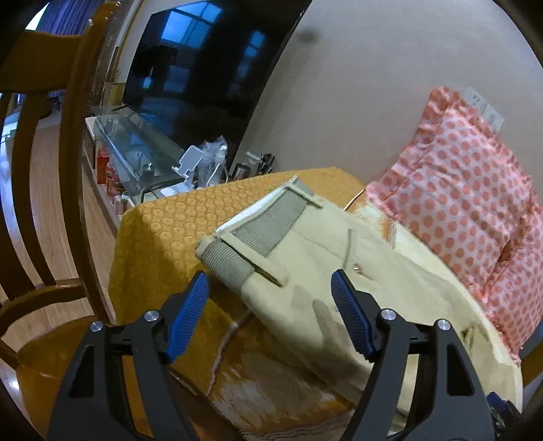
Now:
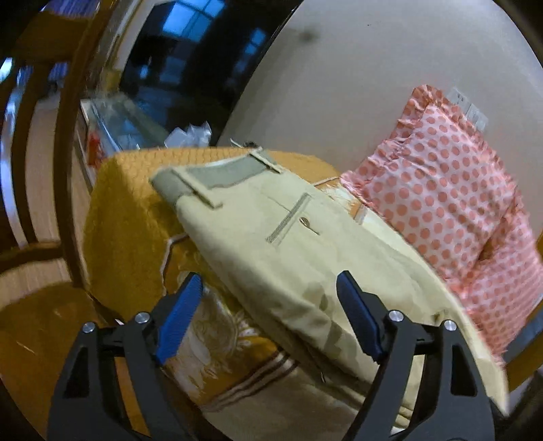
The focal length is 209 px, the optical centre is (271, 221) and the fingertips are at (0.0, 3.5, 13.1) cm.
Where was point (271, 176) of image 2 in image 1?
[313, 214]
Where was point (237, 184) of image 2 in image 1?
[285, 235]
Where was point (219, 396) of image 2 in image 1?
[275, 432]
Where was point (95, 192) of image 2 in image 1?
[120, 245]
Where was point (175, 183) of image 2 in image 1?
[231, 258]
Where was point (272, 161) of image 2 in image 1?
[309, 192]
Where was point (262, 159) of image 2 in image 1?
[300, 192]
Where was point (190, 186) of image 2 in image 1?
[249, 260]
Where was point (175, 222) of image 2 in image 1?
[238, 304]
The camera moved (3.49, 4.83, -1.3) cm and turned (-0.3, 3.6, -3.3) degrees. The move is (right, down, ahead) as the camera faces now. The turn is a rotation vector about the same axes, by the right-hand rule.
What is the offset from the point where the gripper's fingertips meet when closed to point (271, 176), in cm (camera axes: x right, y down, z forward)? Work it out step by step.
Same point in image 1: (313, 214)
Lens distortion: small
Without the rotation = (313, 214) rotated by (0.3, -3.6, 3.3) degrees = (300, 215)
Shift in y = 215 − 176 = 39 px
Pixels from centre = 215 − 221 = -6 px
Depth = (focal length × move down − pixels from centre × move ahead) / shift = (209 × 4.83 − (-6) × (-1.3)) / 39 = (1009.47 − 7.8) / 39 = 1001.67 / 39 = 25.7 cm
Right of the camera ≈ 0.0 cm
Down from the camera ≈ -5.7 cm
Offset = (right, down, depth) − fingertips = (0.0, -5.7, 25.7) − (0.0, 3.5, 13.1) = (0.0, -9.2, 12.6) cm
Is that point where the fingertips would close? no
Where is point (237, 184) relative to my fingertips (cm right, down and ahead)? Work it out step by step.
Same point in image 1: (285, 235)
Lens distortion: small
Without the rotation = (285, 235) rotated by (0.3, -3.6, 3.3) degrees = (271, 234)
Shift in y = 234 − 184 = 50 px
Pixels from centre = 234 − 221 = 13 px
Depth = (focal length × move down − pixels from centre × move ahead) / shift = (209 × 4.83 − 13 × (-1.3)) / 50 = (1009.47 − (-16.9)) / 50 = 1026.37 / 50 = 20.5 cm
Right of the camera ≈ -3.5 cm
Down from the camera ≈ -3.7 cm
Offset = (right, down, depth) − fingertips = (-3.5, -3.7, 20.5) − (0.0, 3.5, 13.1) = (-3.5, -7.2, 7.4) cm
Is that point where the fingertips would close? no
